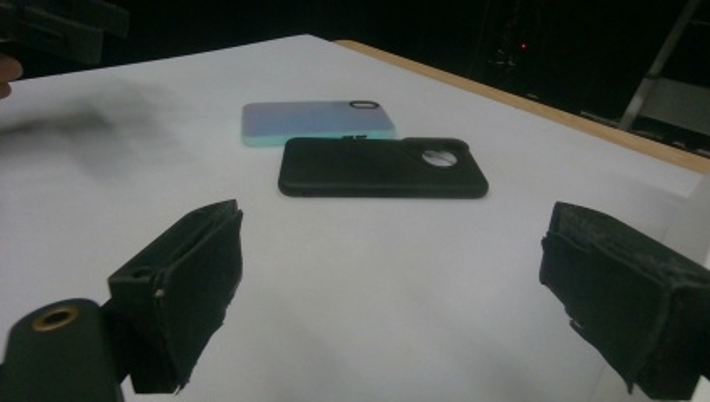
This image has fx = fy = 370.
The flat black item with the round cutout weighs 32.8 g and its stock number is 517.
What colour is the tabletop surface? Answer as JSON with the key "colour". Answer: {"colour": "white"}
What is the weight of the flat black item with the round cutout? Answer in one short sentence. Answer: It weighs 32.8 g.
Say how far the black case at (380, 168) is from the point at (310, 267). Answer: Straight line: 109mm.
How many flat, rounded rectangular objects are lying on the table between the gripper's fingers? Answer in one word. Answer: Two
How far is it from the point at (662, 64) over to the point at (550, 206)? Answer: Close to 1474mm.
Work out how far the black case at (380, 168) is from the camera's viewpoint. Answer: 293mm.
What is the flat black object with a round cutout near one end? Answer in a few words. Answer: A phone case
